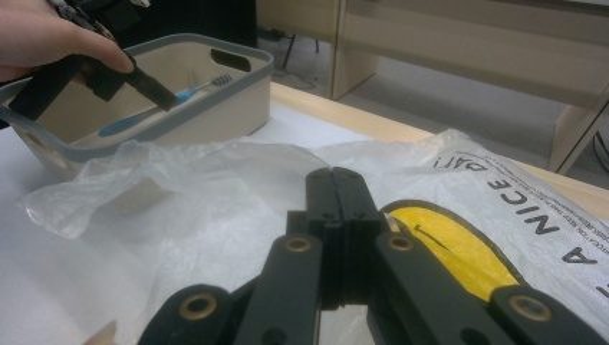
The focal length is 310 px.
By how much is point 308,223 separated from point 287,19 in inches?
76.89

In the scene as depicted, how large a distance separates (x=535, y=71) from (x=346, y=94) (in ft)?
3.332

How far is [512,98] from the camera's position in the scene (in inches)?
82.46

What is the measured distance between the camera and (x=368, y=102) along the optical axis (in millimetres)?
1970

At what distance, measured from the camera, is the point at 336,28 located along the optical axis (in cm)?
167.2

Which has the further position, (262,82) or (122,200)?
(262,82)

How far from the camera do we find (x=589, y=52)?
46.53 inches

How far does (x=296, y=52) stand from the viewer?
2512mm

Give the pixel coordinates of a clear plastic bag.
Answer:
[217, 194]

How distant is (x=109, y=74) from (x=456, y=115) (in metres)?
1.955

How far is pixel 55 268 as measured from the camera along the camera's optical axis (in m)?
0.268

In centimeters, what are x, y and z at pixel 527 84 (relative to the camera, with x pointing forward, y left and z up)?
(135.3, -97.7, 38.7)

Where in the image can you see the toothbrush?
(124,125)

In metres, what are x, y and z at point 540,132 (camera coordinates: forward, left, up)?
(1.789, -1.366, 0.229)

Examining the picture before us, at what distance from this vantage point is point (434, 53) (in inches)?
59.11

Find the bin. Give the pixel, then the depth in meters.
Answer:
[217, 94], 0.338 meters

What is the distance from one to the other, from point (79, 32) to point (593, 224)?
16.88 inches

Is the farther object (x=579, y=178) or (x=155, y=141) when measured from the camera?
(x=579, y=178)

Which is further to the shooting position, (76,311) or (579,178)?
(579,178)

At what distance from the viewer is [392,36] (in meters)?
1.564
